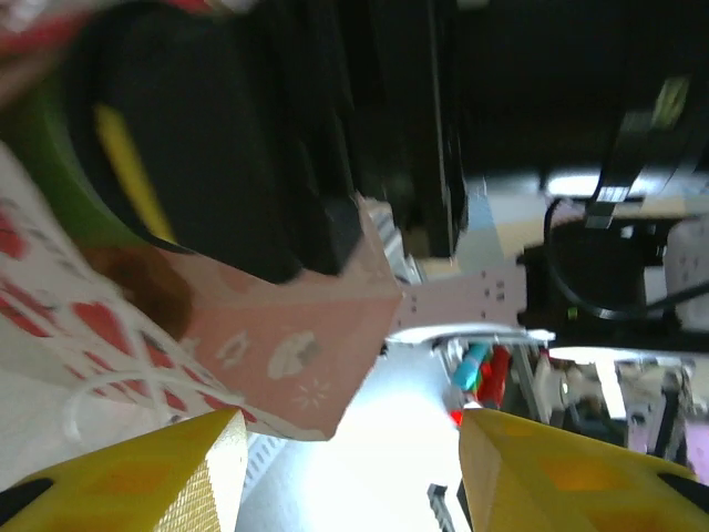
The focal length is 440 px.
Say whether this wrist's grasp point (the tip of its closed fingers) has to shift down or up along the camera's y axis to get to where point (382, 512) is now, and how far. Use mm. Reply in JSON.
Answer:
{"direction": "down", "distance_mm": 359}

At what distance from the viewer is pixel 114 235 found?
0.529 ft

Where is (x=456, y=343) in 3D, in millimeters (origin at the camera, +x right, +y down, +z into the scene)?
(231, 161, 925)

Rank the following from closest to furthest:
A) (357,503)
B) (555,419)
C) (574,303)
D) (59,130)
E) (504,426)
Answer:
(504,426), (59,130), (574,303), (357,503), (555,419)

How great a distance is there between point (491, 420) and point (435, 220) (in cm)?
4.3

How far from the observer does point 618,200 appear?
0.11m

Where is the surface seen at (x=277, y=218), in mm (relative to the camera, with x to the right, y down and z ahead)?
(-16, -11, 97)

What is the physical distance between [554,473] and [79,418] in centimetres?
40.3

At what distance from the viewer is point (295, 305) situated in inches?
12.71

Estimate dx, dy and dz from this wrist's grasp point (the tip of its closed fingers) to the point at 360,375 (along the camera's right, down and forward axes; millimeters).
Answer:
(7, 30, 170)

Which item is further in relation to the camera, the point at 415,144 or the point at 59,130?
the point at 59,130

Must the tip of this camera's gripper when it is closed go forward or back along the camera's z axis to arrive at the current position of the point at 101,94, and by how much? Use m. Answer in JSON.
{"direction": "forward", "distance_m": 0.037}

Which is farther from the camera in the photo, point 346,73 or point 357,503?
point 357,503

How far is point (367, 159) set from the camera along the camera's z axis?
0.09 m

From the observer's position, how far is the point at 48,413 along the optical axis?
1.135ft

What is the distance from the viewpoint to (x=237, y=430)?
0.290 ft

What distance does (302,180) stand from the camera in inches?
3.80

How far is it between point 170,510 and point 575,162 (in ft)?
0.34

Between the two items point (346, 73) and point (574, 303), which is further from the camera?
point (574, 303)

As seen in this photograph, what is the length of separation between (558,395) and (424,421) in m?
0.71

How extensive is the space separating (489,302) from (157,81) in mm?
318

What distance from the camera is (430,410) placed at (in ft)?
2.77

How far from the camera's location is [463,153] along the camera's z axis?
10.7 cm

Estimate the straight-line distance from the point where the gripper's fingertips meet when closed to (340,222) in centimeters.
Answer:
4.9

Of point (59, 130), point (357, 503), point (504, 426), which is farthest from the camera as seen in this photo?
point (357, 503)

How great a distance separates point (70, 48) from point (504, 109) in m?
0.12

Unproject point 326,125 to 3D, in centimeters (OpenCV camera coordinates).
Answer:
(-0.5, -2.9, 9.0)
